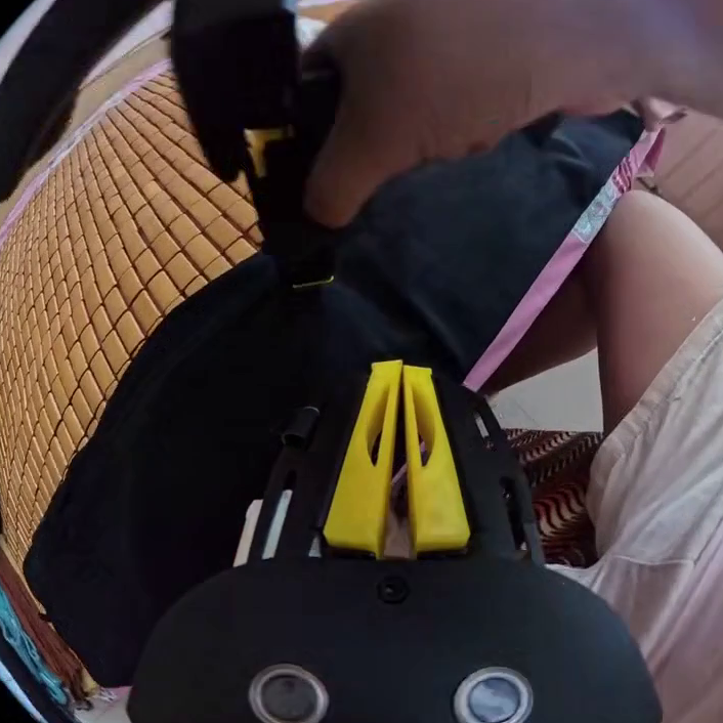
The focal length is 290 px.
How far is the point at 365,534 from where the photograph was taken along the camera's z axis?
0.201 feet

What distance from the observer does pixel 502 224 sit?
0.199m

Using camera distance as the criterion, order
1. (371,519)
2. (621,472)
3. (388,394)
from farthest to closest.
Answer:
1. (621,472)
2. (388,394)
3. (371,519)

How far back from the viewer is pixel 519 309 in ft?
0.702

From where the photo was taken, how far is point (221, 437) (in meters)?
0.179

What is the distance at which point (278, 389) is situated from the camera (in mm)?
183

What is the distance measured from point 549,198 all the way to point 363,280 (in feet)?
0.645

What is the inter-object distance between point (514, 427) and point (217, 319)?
711 mm

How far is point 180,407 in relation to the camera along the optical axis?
7.17 inches

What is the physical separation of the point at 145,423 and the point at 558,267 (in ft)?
1.222

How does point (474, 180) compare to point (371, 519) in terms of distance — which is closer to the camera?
point (371, 519)

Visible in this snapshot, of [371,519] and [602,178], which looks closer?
[371,519]

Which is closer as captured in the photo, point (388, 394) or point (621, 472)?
point (388, 394)

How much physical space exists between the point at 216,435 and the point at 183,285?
12.8 cm

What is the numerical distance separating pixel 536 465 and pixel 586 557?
21.3 cm

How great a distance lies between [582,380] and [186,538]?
0.942 m

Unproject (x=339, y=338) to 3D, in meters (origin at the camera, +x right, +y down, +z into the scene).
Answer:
(-0.014, -0.015, 0.187)

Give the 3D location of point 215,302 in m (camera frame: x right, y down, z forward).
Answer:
(-0.105, -0.041, 0.192)

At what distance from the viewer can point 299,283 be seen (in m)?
0.189

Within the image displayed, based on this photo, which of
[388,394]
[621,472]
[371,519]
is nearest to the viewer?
[371,519]

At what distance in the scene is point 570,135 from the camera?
21.7 centimetres

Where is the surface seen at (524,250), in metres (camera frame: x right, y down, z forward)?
(0.131, -0.092, 0.200)

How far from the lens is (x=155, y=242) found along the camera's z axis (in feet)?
0.755
